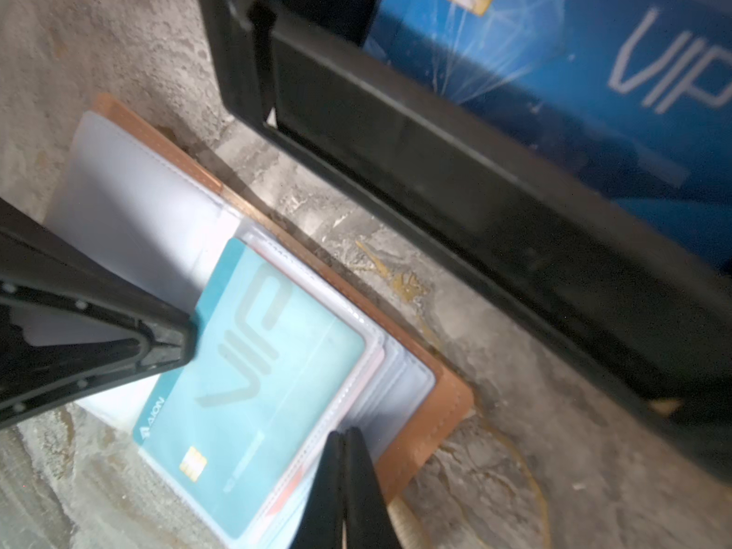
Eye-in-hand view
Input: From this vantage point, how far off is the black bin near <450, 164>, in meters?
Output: approx. 0.052 meters
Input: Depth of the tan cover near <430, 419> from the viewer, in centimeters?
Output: approx. 9.6 centimeters
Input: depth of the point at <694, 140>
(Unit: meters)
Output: approx. 0.066 meters
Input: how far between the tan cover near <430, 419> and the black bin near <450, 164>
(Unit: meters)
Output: approx. 0.073 meters
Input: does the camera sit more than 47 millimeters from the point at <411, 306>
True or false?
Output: true
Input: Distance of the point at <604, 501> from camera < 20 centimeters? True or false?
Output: true
